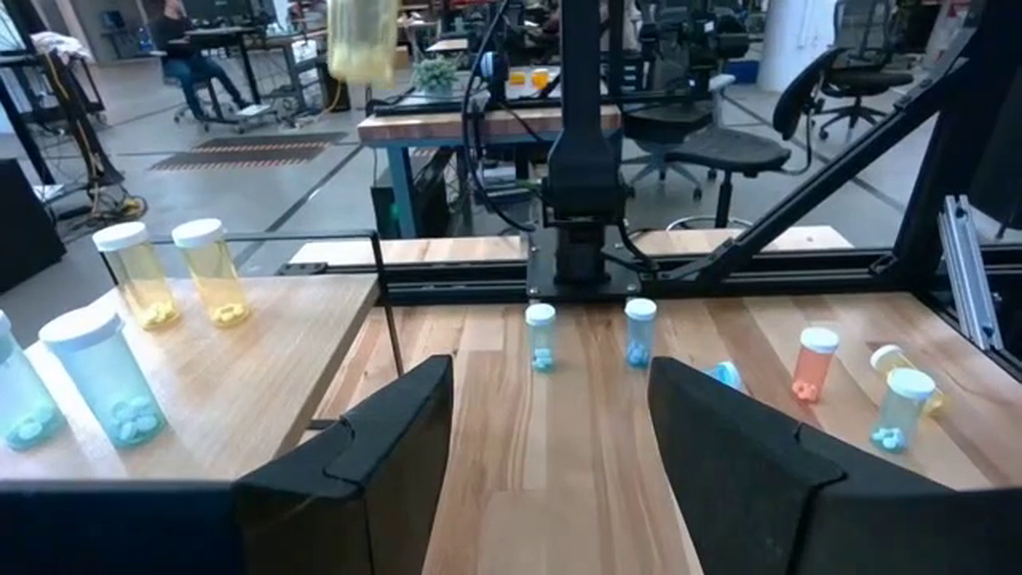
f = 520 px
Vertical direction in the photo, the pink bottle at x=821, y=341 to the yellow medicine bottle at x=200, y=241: up.
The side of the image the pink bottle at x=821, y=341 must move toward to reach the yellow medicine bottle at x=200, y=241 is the left.
